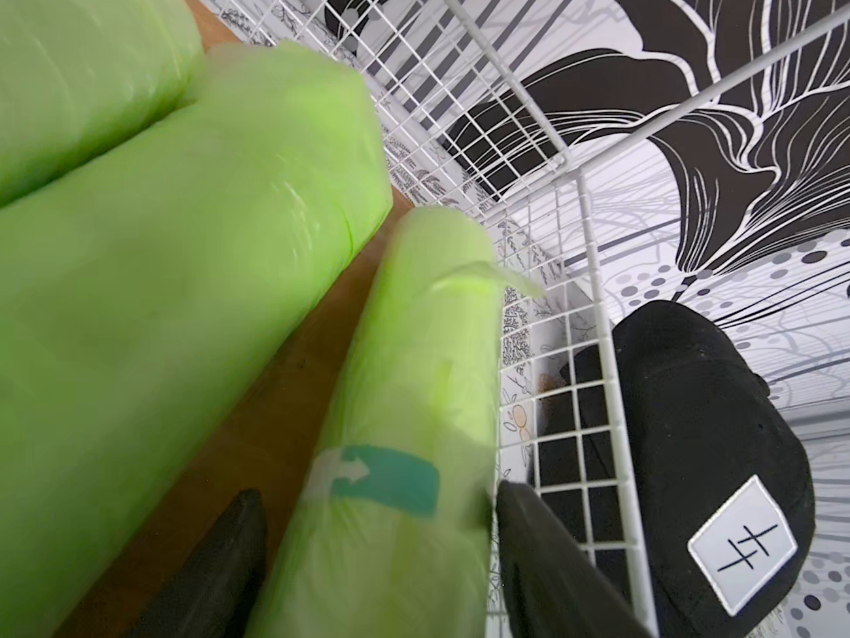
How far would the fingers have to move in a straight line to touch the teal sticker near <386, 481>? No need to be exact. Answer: 2 centimeters.
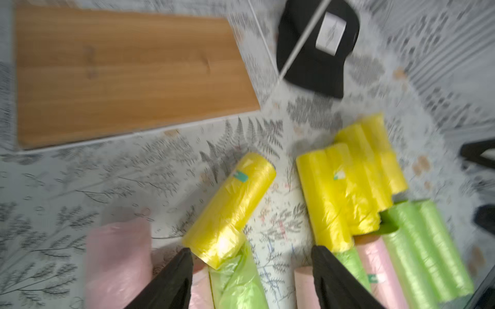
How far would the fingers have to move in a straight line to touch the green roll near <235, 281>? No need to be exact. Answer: 10 centimeters.
